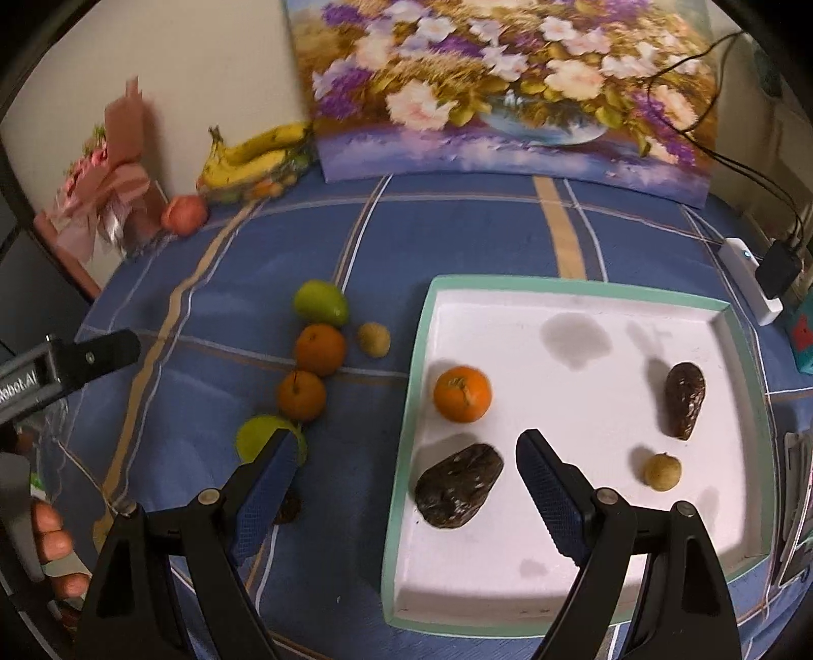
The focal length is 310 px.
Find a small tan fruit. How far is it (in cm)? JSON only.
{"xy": [374, 337], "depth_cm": 22.4}
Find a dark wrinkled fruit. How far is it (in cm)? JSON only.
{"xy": [456, 487], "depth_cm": 14.8}
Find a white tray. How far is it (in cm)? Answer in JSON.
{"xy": [577, 360], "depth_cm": 20.2}
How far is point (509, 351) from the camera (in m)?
0.215
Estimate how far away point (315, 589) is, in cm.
14.9
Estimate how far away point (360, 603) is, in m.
0.142
